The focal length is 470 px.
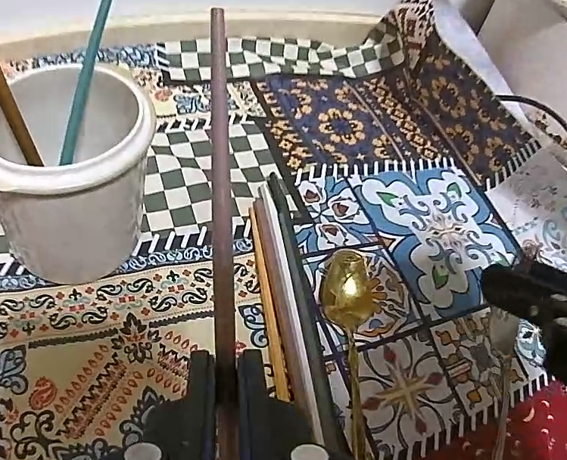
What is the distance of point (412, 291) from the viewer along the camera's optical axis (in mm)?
296

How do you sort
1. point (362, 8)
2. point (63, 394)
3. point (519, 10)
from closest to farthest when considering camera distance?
point (63, 394)
point (519, 10)
point (362, 8)

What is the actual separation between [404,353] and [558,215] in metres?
0.202

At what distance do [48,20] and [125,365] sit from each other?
0.944 feet

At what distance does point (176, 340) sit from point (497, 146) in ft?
1.022

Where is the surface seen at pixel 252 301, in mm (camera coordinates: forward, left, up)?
(265, 18, -41)

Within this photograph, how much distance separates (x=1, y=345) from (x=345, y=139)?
0.980 ft

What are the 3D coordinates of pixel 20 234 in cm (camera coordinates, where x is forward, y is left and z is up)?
(20.2, 12.8, -0.1)

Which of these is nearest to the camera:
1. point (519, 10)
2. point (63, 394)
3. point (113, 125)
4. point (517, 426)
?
point (63, 394)

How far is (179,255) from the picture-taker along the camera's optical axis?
10.68 inches

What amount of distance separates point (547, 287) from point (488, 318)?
0.139 m

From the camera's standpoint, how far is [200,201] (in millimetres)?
299

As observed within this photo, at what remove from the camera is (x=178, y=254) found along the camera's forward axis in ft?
0.892

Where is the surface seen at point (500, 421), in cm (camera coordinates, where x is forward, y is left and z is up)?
(25.5, -14.1, -11.8)

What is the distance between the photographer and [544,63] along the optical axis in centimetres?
38.8

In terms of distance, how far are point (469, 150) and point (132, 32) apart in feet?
1.049

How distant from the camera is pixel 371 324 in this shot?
0.911ft

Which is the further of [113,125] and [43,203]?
[113,125]

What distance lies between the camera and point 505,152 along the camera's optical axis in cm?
37.3

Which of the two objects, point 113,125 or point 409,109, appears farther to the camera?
point 409,109

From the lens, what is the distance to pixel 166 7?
0.367 metres

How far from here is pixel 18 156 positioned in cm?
21.3

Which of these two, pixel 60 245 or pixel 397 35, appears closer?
pixel 60 245
